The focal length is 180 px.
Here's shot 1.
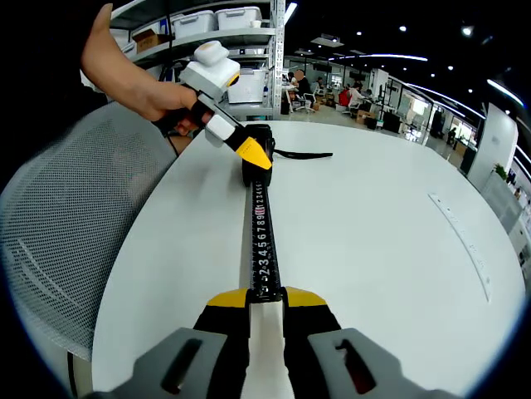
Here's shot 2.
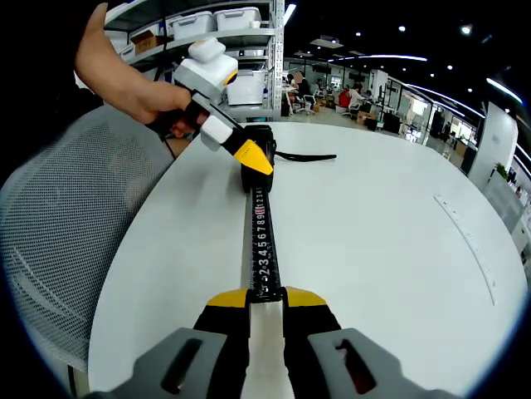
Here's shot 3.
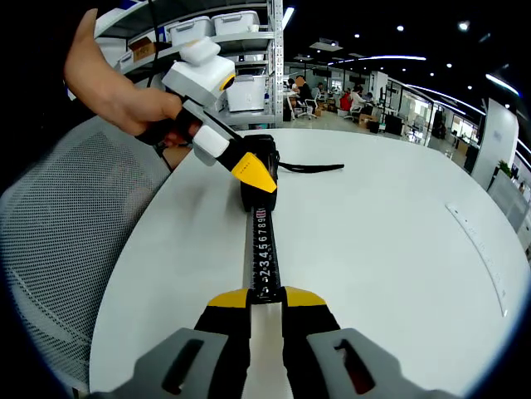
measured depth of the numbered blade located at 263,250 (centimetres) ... 14.8
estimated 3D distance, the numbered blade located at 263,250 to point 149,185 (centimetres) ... 27.4
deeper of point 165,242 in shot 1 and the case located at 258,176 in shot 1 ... case located at 258,176 in shot 1
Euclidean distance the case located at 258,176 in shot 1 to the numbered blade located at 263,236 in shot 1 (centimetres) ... 11.1
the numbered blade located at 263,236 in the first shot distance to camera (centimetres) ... 16.1
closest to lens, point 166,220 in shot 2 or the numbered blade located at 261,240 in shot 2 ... numbered blade located at 261,240 in shot 2
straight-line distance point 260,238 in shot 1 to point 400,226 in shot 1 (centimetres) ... 21.6
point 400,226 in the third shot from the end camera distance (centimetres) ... 21.2
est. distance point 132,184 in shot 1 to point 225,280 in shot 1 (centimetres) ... 24.9
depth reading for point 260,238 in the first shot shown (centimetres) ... 15.9
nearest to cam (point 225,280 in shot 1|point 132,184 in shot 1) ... point 225,280 in shot 1
